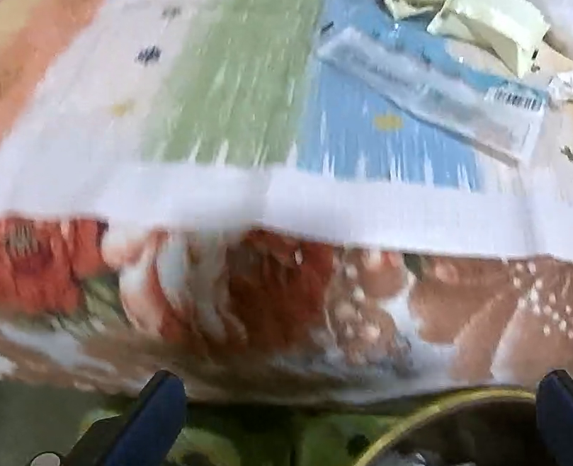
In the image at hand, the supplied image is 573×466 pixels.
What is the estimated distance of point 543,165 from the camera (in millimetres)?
264

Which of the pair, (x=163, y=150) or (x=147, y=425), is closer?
(x=147, y=425)

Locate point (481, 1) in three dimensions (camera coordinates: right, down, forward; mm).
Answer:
(156, -201, 306)

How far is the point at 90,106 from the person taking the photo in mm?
291

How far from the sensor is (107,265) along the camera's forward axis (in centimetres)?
23.7

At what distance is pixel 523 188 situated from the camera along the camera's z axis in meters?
0.252

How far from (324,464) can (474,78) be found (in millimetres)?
435

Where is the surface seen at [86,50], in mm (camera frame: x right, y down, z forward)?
(-180, -158, 329)

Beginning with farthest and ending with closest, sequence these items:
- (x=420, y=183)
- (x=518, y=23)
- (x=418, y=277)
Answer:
(x=518, y=23) → (x=420, y=183) → (x=418, y=277)

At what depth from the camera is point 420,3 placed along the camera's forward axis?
1.140ft

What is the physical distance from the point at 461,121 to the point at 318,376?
196mm

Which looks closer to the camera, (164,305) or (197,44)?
(164,305)

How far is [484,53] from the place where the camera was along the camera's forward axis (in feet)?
1.102

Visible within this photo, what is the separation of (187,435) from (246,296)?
33.3cm

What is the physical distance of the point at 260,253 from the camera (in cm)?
23.3

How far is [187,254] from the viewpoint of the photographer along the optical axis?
235 mm

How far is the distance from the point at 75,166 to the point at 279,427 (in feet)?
1.434

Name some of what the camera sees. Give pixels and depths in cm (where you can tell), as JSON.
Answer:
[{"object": "striped mat", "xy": [248, 72], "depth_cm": 30.7}, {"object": "clear bag", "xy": [570, 8]}, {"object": "pale yellow packet", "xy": [489, 15], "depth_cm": 30.5}, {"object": "brown flowered blanket", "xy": [566, 327], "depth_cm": 22.0}, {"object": "clear plastic sleeve", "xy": [432, 90]}]
